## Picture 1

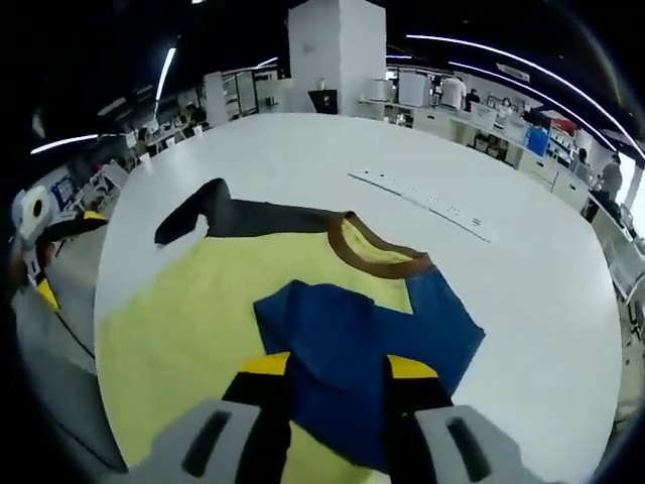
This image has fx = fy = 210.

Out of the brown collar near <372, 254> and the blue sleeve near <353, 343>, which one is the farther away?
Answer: The brown collar
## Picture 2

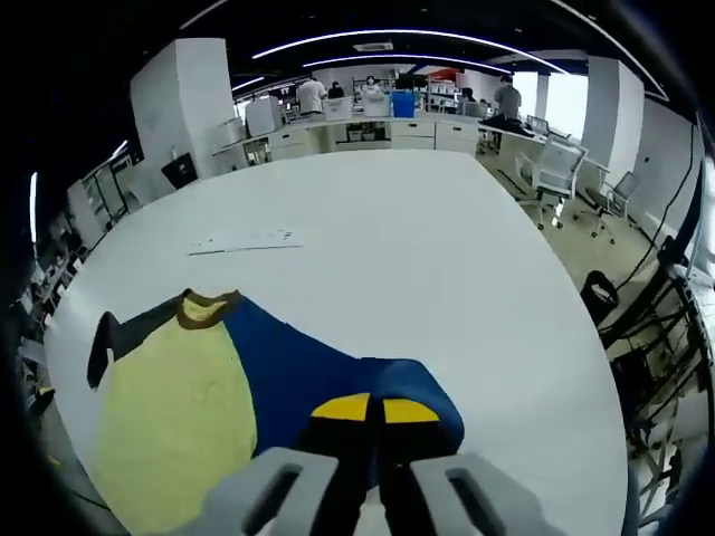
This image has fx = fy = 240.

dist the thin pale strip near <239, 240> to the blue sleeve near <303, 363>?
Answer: ~32.0 centimeters
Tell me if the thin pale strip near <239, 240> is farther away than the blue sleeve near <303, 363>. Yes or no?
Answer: Yes
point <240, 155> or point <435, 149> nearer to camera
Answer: Point <435, 149>
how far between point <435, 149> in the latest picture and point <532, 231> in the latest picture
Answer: ~187.8 centimeters
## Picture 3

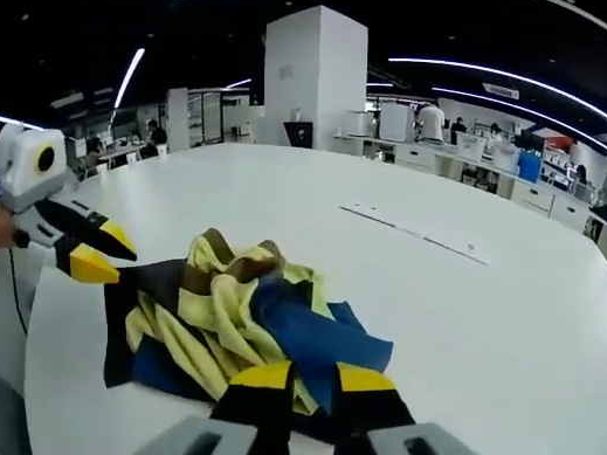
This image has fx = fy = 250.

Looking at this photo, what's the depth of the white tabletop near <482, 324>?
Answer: ~19.3 centimeters
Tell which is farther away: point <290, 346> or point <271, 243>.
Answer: Point <271, 243>
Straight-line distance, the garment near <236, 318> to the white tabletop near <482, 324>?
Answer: ~23.9 centimeters
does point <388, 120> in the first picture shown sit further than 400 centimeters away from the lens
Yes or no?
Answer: No
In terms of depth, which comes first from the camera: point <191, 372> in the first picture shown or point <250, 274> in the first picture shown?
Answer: Point <191, 372> in the first picture shown
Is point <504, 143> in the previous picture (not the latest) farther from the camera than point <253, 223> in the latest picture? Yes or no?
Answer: Yes
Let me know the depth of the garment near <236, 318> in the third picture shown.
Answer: ~13.6 centimeters
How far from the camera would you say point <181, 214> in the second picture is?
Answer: ~60.5 centimeters
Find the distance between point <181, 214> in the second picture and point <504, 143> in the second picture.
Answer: ~348.5 centimeters
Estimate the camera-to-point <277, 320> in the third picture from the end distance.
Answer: ~17.9 centimeters
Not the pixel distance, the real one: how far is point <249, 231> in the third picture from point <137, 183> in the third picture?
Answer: ~71.1 centimeters
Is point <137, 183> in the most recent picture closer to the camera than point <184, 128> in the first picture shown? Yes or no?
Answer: Yes
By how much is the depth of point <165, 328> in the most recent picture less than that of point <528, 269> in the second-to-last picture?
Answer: 16.4 centimeters
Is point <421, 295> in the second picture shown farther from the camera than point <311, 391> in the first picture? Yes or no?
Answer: Yes
